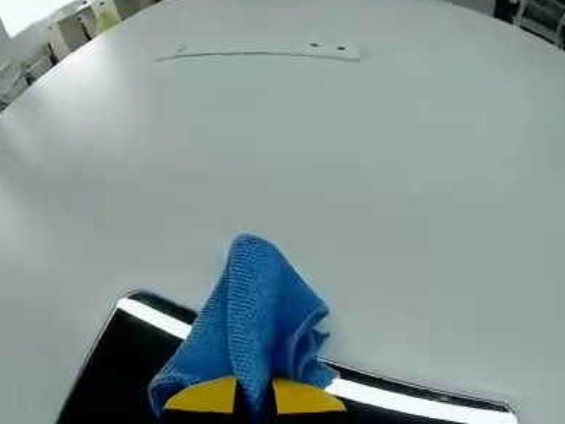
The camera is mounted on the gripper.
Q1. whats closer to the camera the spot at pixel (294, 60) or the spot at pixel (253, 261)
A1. The spot at pixel (253, 261).

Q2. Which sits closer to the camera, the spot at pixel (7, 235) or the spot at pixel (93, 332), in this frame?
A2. The spot at pixel (93, 332).

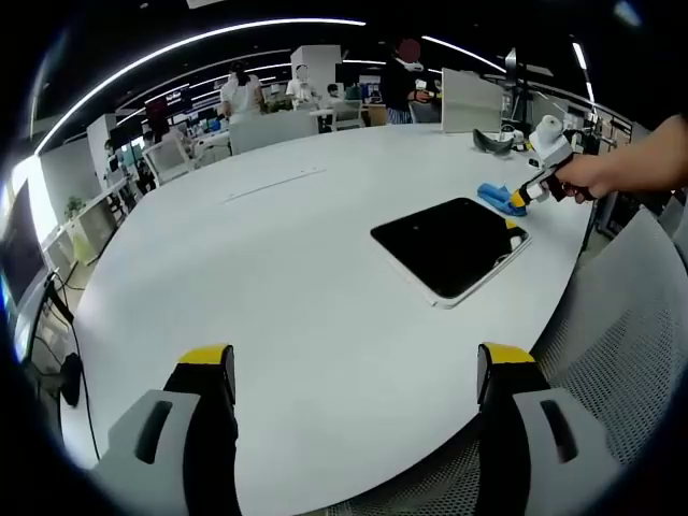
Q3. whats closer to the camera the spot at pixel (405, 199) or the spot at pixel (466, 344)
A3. The spot at pixel (466, 344).

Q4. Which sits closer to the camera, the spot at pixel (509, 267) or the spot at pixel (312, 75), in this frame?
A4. The spot at pixel (509, 267).

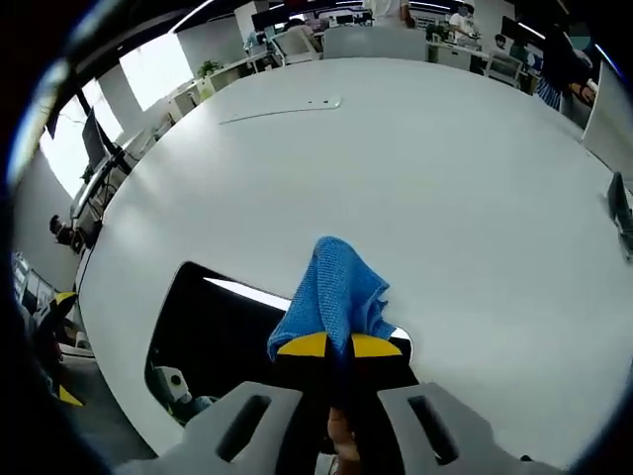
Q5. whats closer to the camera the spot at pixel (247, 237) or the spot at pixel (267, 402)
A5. The spot at pixel (267, 402).

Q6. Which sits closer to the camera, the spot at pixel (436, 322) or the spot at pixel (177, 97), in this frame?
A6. The spot at pixel (436, 322).

